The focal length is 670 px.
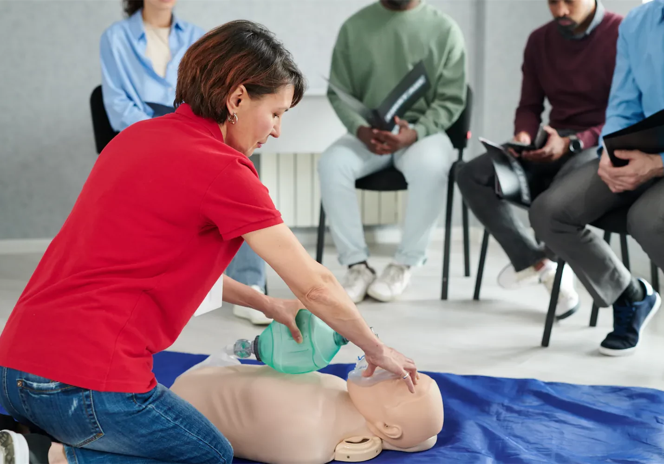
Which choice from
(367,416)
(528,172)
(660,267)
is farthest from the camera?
(528,172)

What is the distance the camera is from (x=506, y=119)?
3723 mm

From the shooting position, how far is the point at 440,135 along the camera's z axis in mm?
2645

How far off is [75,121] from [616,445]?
2971 mm

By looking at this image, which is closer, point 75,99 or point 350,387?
point 350,387

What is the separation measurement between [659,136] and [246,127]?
1124 millimetres

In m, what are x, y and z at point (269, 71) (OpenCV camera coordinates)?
(-0.10, -0.25, 1.04)

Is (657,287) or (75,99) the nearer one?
(657,287)

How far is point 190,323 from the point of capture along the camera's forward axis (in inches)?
91.7

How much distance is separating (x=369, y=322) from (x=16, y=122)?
7.28 ft

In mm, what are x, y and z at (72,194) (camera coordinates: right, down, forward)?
(-1360, -198, 3492)

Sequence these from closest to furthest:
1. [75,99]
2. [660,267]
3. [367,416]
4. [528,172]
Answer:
[367,416] < [660,267] < [528,172] < [75,99]

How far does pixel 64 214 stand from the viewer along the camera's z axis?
353cm

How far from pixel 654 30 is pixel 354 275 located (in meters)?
1.32

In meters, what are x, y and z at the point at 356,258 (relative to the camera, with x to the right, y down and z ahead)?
(0.10, 0.11, 2.63)

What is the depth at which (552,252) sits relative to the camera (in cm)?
230

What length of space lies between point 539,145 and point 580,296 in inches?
28.5

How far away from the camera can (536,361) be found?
6.37ft

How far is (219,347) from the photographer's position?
208cm

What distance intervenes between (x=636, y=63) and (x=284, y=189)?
2.06 meters

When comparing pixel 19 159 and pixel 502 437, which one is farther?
pixel 19 159

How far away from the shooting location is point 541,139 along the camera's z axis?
2.24 metres

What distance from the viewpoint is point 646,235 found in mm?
1731
